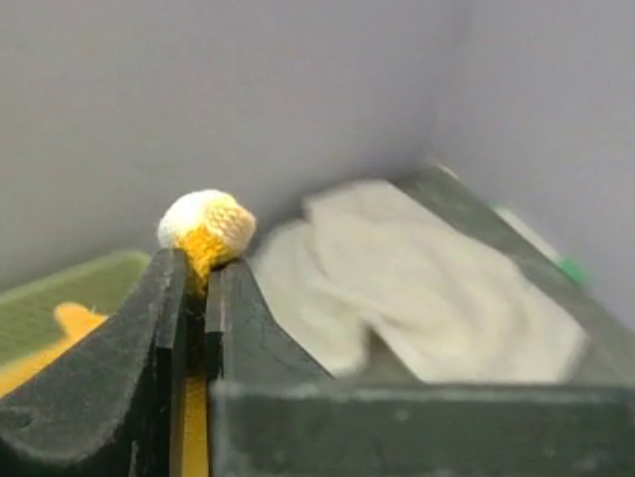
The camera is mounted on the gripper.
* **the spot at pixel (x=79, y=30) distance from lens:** 60.0 centimetres
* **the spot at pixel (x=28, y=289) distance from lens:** 70.3 centimetres
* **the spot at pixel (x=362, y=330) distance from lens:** 76.1 centimetres
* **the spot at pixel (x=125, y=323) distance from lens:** 10.3 centimetres
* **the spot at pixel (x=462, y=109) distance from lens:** 91.5 centimetres
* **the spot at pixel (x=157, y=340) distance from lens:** 9.9 centimetres
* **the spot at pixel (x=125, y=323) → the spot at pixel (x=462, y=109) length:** 84.7 centimetres
